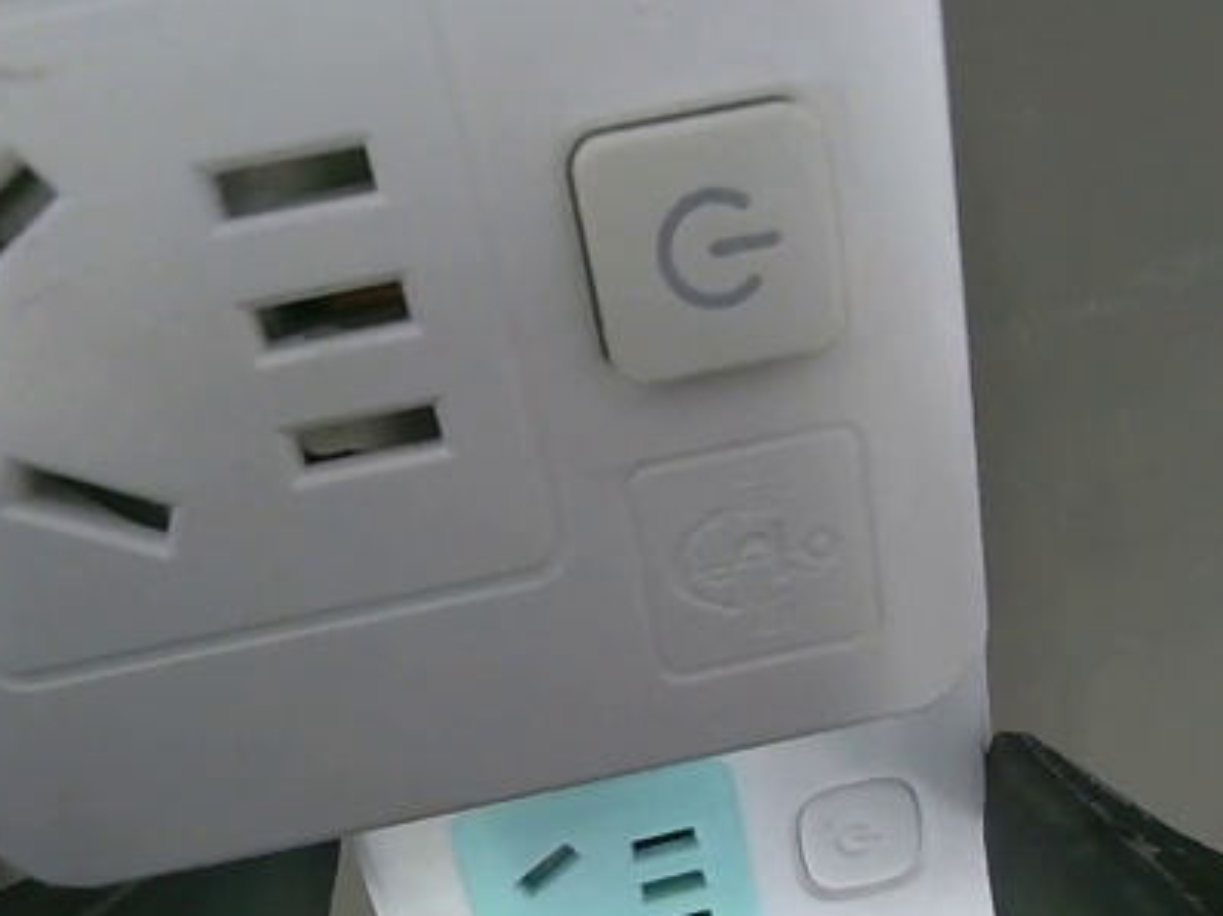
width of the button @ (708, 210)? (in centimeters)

Best guess: 1.6 centimeters.

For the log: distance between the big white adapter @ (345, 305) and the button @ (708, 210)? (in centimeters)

I get 2.5 centimeters.

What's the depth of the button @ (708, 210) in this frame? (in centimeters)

It's 7.8 centimeters away.

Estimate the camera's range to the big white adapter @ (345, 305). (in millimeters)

Depth: 79 millimeters.

